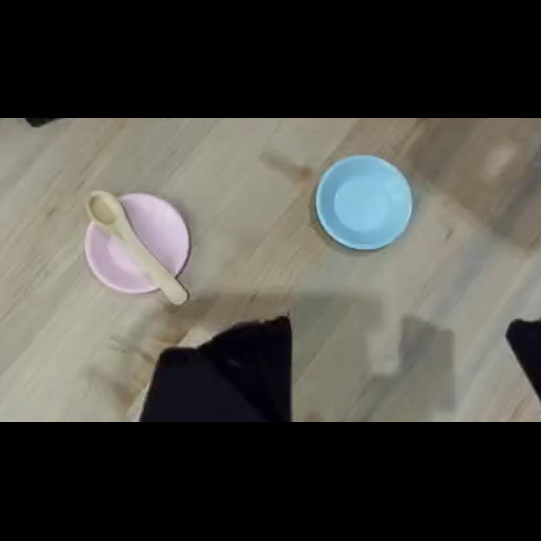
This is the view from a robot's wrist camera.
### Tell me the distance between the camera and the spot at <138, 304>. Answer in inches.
Seen from the camera, the spot at <138, 304> lies at a depth of 15.1 in.

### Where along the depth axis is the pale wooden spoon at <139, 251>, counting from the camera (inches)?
The depth of the pale wooden spoon at <139, 251> is 14.8 in.

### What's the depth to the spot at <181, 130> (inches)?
From where the picture was taken, the spot at <181, 130> is about 16.0 in away.

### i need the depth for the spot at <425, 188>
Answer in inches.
The depth of the spot at <425, 188> is 15.9 in.

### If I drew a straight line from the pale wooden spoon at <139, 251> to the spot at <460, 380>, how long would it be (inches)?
From the pale wooden spoon at <139, 251> to the spot at <460, 380> it is 10.9 in.

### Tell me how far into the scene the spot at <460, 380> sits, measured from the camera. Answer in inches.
Relative to the camera, the spot at <460, 380> sits at a depth of 14.9 in.

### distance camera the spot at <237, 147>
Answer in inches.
The spot at <237, 147> lies at roughly 16.0 in from the camera.

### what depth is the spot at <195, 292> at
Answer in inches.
The z-distance from the camera to the spot at <195, 292> is 15.2 in.

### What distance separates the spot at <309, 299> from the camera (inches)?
Seen from the camera, the spot at <309, 299> lies at a depth of 15.2 in.

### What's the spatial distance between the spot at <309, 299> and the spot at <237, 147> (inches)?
The real-world distance between the spot at <309, 299> and the spot at <237, 147> is approximately 5.5 in.

